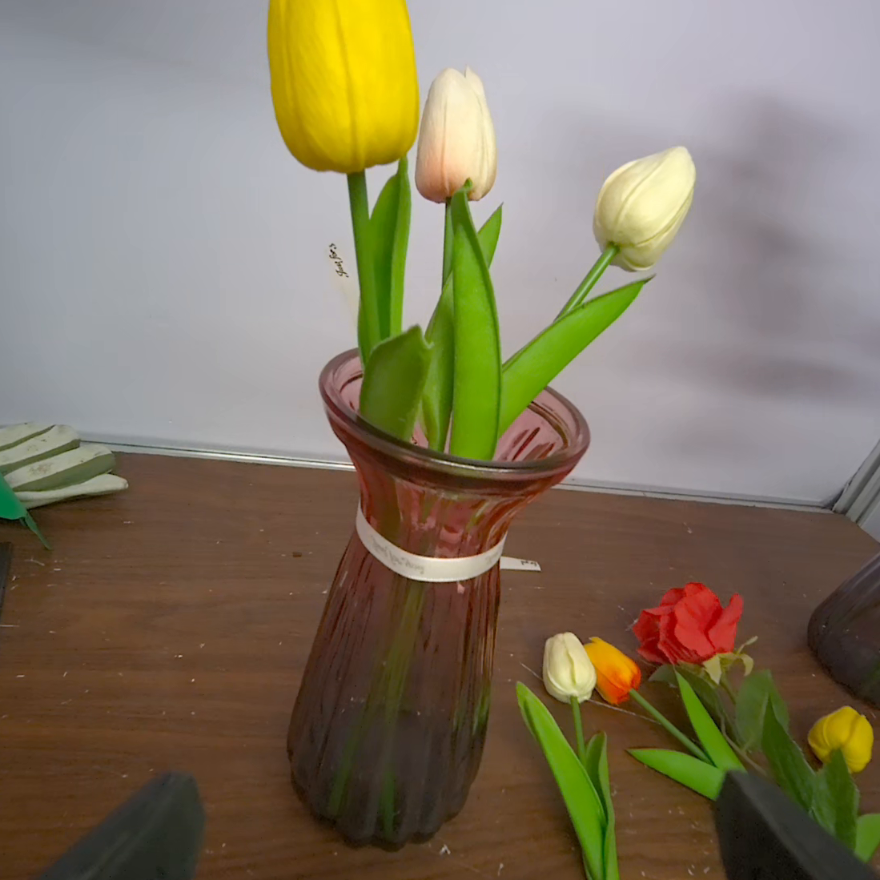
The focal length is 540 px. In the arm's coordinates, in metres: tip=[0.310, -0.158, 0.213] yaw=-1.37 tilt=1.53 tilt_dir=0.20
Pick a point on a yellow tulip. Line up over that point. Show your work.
Yellow tulip: pixel (341, 38)
Spot straight below the gripper: below the picture
Offset right in the picture ≈ -0.050 m
Offset up in the picture ≈ 0.086 m
Picture right, in the arm's axes = (cos(yaw), sin(yaw)) = (cos(-1.37), sin(-1.37)) = (0.199, -0.980)
Picture up, in the arm's axes = (-sin(yaw), cos(yaw)) = (0.980, 0.199)
Move = offset right · picture right + offset up · picture up = -0.050 · (0.199, -0.980) + 0.086 · (0.980, 0.199) = (0.074, 0.066) m
Target = tip + move = (0.310, -0.158) + (0.074, 0.066) = (0.384, -0.092) m
Distance to move = √(0.074² + 0.066²) = 0.099 m
Already lined up (within 0.02 m)? 0.099 ≥ 0.02, so no
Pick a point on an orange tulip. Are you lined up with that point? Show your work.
Orange tulip: pixel (619, 678)
Spot straight below the gripper: below the picture
Offset right in the picture ≈ 0.162 m
Offset up in the picture ≈ 0.206 m
Picture right, in the arm's axes = (cos(yaw), sin(yaw)) = (cos(-1.37), sin(-1.37)) = (0.199, -0.980)
Picture up, in the arm's axes = (-sin(yaw), cos(yaw)) = (0.980, 0.199)
Move = offset right · picture right + offset up · picture up = 0.162 · (0.199, -0.980) + 0.206 · (0.980, 0.199) = (0.234, -0.118) m
Target = tip + move = (0.310, -0.158) + (0.234, -0.118) = (0.544, -0.276) m
Distance to move = √(0.234² + (-0.118)²) = 0.262 m
Lined up (within 0.02 m)? 0.262 ≥ 0.02, so no
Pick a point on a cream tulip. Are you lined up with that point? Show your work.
Cream tulip: pixel (645, 194)
Spot straight below the gripper: below the picture
Offset right in the picture ≈ 0.053 m
Offset up in the picture ≈ 0.171 m
Picture right, in the arm's axes = (cos(yaw), sin(yaw)) = (cos(-1.37), sin(-1.37)) = (0.199, -0.980)
Picture up, in the arm's axes = (-sin(yaw), cos(yaw)) = (0.980, 0.199)
Move = offset right · picture right + offset up · picture up = 0.053 · (0.199, -0.980) + 0.171 · (0.980, 0.199) = (0.178, -0.018) m
Target = tip + move = (0.310, -0.158) + (0.178, -0.018) = (0.488, -0.176) m
Distance to move = √(0.178² + (-0.018)²) = 0.179 m
Lined up (within 0.02 m)? 0.179 ≥ 0.02, so no
